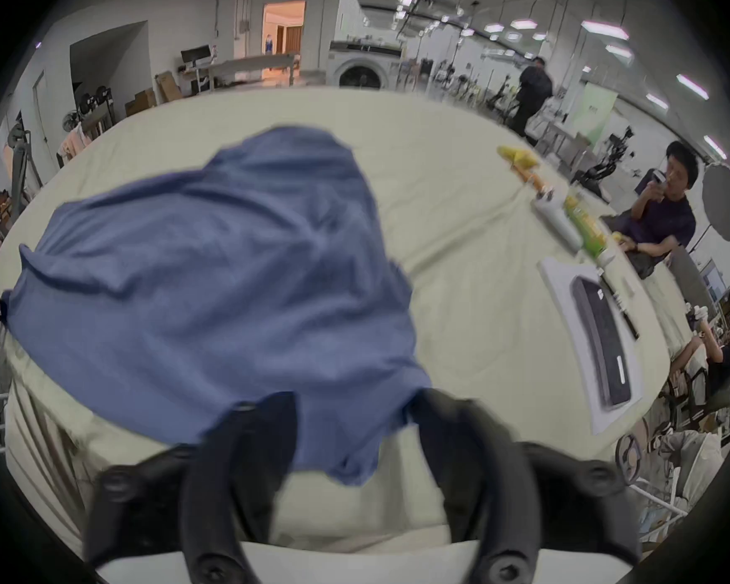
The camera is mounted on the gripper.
- relative depth the spot at 530,136 wrt the spot at 433,370 (millimetres): 2882
- camera-nearest of the spot at 300,122 and the spot at 219,288: spot at 219,288
- the spot at 174,308 distance from lens (millimetres): 151
- the spot at 537,301 depth (millimetres): 219
- depth to the spot at 492,233 (millimetres): 261
- est. distance the spot at 433,370 to the spot at 492,233 (millimetres): 193
- Euclidean the spot at 537,301–the spot at 174,308 (millimetres): 352
